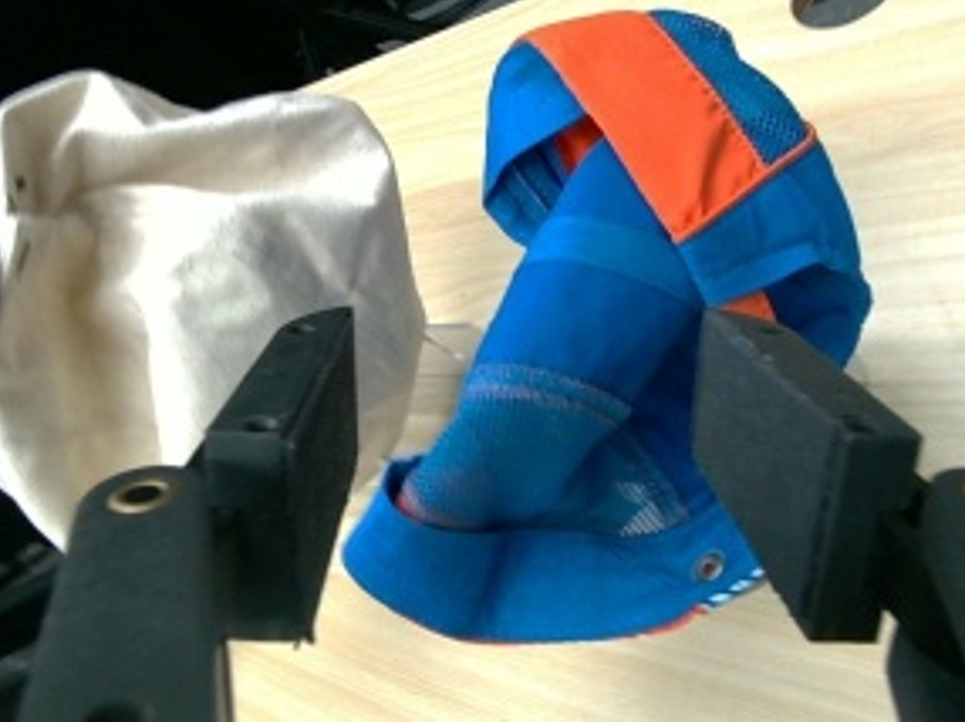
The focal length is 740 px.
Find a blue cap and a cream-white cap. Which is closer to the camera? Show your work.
Blue cap: at (625, 352), depth ≈ 18.7 cm
Cream-white cap: at (173, 281), depth ≈ 23.7 cm
Depths: 18.7 < 23.7
Closer to the camera: blue cap
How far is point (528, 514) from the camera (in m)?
0.21
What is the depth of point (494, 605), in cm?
20.7
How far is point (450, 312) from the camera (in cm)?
44.5
